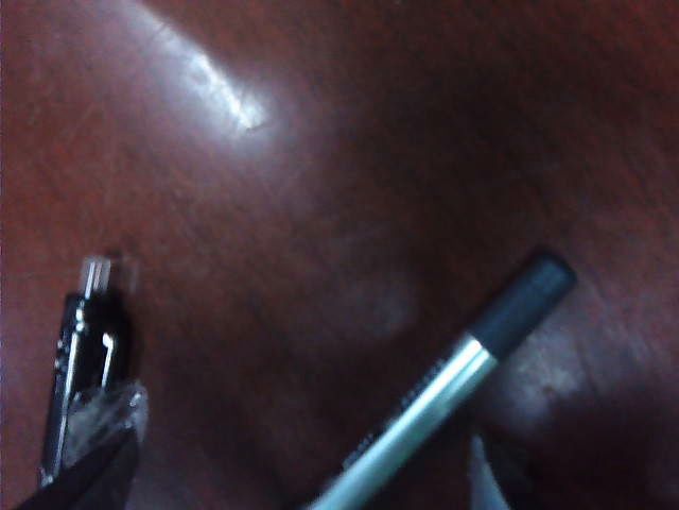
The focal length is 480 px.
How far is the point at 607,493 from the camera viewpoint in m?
0.095

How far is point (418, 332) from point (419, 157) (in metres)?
0.038

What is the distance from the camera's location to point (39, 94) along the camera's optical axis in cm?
13.5

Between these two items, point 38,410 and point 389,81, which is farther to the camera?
point 38,410

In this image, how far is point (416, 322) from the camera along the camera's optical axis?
0.106 meters

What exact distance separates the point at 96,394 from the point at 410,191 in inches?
3.68

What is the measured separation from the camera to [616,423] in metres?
0.095

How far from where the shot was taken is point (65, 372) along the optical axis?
12.1 centimetres

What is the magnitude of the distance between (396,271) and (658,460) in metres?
0.063

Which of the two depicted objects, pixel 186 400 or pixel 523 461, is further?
pixel 186 400

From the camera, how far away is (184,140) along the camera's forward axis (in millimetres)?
122

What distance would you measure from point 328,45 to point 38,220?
3.65 inches

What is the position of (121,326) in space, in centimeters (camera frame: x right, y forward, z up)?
(-5.9, 12.5, -1.8)

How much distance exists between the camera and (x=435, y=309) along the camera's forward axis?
105mm

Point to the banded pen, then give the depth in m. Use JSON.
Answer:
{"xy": [446, 393], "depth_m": 0.095}

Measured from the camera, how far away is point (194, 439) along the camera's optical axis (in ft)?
0.394

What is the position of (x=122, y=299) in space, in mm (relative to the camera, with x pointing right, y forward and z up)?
(-59, 126, -11)
